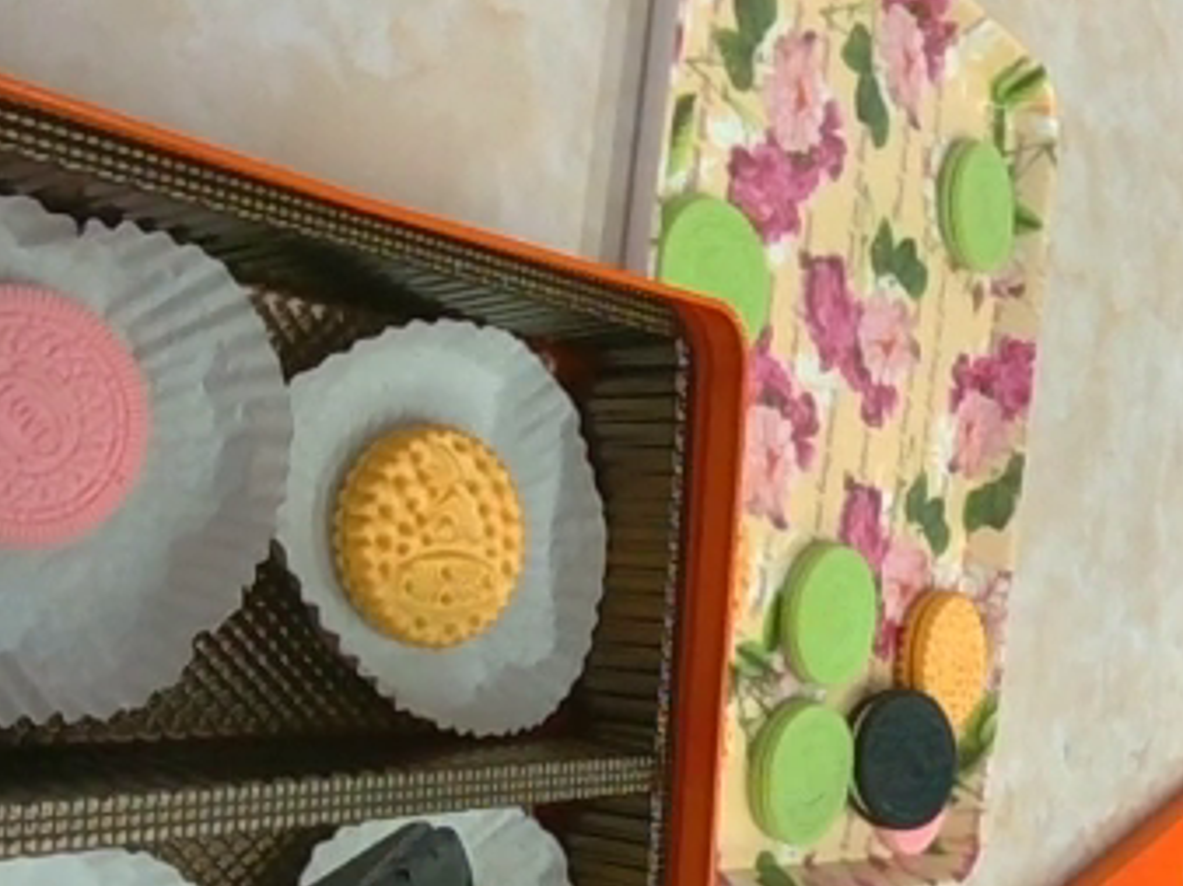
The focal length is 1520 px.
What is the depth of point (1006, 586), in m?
0.555
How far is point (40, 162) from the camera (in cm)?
22.6
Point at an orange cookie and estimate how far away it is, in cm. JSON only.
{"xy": [421, 502], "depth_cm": 32.3}
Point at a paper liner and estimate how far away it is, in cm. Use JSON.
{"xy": [19, 635], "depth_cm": 26.1}
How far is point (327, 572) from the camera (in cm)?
30.9
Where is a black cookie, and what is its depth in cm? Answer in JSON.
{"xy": [904, 751], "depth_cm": 49.5}
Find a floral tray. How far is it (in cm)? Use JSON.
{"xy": [845, 64], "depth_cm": 46.2}
